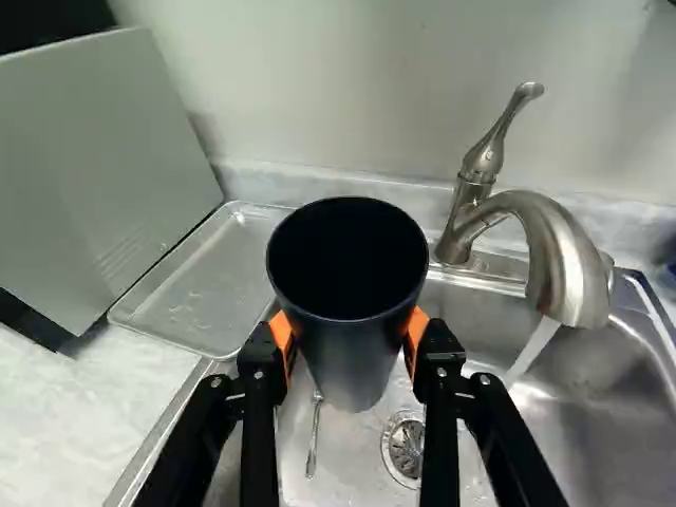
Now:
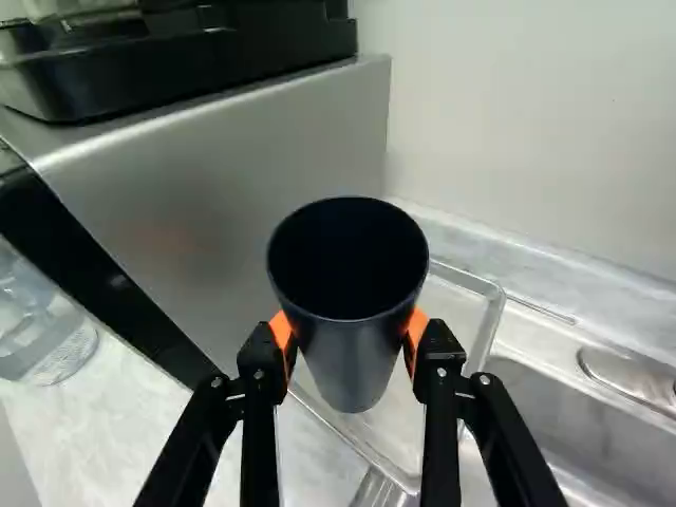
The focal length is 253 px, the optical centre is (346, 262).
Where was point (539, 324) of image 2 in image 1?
hidden
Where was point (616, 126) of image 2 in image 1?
[335, 60]
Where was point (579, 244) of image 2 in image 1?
[361, 164]
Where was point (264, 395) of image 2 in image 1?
on the gripper
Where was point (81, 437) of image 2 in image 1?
out of view
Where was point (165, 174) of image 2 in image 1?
out of view
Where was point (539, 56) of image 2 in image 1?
[266, 12]
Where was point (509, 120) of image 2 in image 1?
[272, 70]
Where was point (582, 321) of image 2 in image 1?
hidden
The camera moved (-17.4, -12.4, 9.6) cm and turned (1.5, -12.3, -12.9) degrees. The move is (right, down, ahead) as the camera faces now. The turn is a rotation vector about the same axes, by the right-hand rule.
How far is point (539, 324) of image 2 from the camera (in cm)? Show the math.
Same point in image 1: hidden, so can't triangulate
Estimated depth: about 39.2 cm
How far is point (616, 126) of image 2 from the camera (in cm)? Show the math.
Same point in image 1: (335, 60)
Lens distortion: too large to triangulate
Estimated depth: about 27.2 cm
